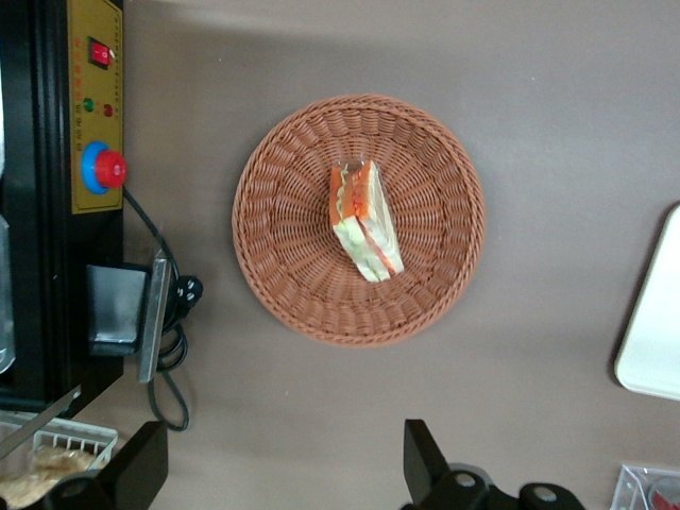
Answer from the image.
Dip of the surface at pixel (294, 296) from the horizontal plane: 55 degrees
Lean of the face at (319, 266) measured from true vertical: 88 degrees
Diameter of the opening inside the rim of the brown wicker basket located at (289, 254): 27.4 cm
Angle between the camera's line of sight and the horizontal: 80 degrees
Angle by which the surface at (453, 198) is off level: 60 degrees
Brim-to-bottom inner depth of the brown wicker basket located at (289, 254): 4.2 cm
